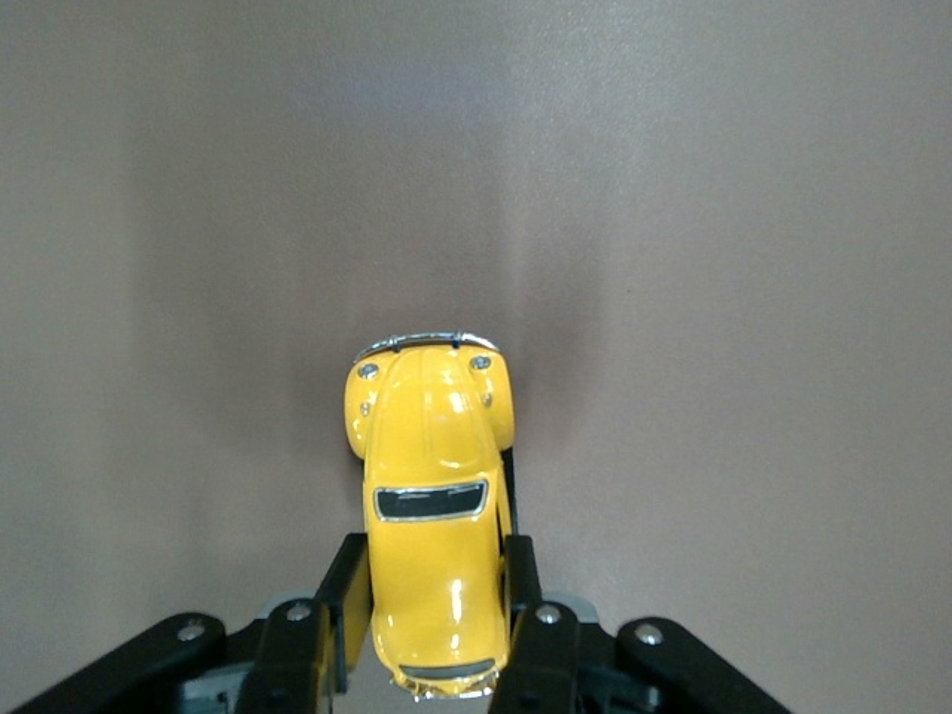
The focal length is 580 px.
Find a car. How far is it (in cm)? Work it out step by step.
Location: (427, 397)
Endpoints: (365, 516), (513, 516)
Span in pixels = 513 − 365 = 148 px
Real span ≈ 3.9 cm
Distance = focal length × real span / span in pixels = 580 × 3.9 / 148 = 15.3 cm
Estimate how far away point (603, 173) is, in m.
0.167
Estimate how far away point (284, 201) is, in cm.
16.7
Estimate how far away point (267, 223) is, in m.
0.168
